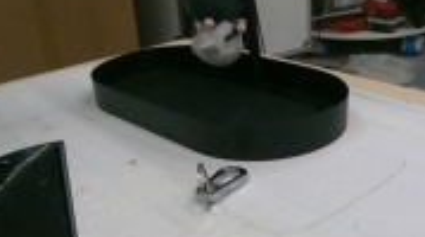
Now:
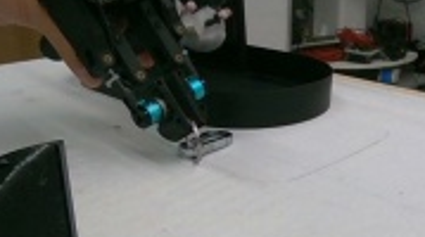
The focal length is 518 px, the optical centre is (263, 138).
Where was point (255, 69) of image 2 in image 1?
[270, 81]
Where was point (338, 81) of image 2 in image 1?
[354, 93]
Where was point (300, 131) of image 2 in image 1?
[316, 162]
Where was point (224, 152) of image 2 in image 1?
[239, 194]
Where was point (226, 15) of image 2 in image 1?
[243, 28]
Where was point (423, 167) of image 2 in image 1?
out of view
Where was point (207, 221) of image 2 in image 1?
out of view
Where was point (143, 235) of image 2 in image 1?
out of view
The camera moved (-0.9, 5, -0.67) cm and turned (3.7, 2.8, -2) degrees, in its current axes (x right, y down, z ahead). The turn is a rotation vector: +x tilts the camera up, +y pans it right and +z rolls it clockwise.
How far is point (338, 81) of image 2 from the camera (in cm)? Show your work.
Match in image 1: (354, 93)
Lens distortion: small
Corrected for the turn = (354, 93) rotated by (-3.7, -2.8, 2) degrees = (329, 129)
Parallax in y = 129 - 81 = 48 px
Pixels from centre = 129 - 138 = -9 px
Depth = (focal length · move down - pixels from centre · move ahead) / parallax = (518 · 5 - (-9) · (-0.67)) / 48 = (2590 - 6.03) / 48 = 2583.97 / 48 = 53.8 cm
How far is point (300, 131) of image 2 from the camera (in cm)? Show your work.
Match in image 1: (316, 162)
Lens distortion: small
Corrected for the turn = (316, 162) rotated by (-3.7, -2.8, 2) degrees = (289, 197)
Parallax in y = 197 - 131 = 66 px
Pixels from centre = 197 - 138 = 59 px
Depth = (focal length · move down - pixels from centre · move ahead) / parallax = (518 · 5 - 59 · (-0.67)) / 66 = (2590 - (-39.53)) / 66 = 2629.53 / 66 = 39.8 cm
